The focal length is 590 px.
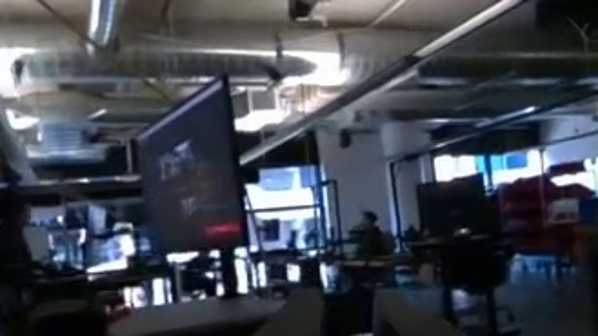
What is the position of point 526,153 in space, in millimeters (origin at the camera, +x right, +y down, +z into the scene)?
(2111, -128, 5505)

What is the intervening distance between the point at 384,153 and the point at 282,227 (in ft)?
3.98

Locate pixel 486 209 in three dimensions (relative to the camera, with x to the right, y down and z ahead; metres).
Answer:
(1.466, 0.333, 4.615)

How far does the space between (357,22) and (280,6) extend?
2.417 feet

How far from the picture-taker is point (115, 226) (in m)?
4.46

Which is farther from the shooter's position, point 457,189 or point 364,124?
point 364,124

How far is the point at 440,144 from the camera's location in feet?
18.47

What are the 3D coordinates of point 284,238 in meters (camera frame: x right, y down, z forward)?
(-0.131, 0.643, 5.285)

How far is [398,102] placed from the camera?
571.1cm

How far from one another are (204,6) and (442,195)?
2431 millimetres

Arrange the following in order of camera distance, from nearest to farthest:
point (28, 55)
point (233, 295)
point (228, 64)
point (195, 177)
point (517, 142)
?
point (195, 177), point (233, 295), point (28, 55), point (228, 64), point (517, 142)

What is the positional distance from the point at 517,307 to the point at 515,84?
83.06 inches

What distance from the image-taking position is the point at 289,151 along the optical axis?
217.89 inches

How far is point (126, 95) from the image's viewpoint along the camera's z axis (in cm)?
531.1

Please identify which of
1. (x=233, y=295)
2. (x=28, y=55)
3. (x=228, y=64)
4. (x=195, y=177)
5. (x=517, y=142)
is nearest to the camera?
(x=195, y=177)

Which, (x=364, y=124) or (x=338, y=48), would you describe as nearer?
(x=338, y=48)

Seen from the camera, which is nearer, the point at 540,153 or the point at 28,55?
the point at 28,55

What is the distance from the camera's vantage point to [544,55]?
537.1 cm

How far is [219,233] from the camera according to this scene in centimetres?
129.6

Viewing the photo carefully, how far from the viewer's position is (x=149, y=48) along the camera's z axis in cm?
466.6

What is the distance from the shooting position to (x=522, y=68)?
5.59m

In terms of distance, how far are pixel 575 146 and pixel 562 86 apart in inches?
26.55

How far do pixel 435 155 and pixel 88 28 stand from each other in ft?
10.55
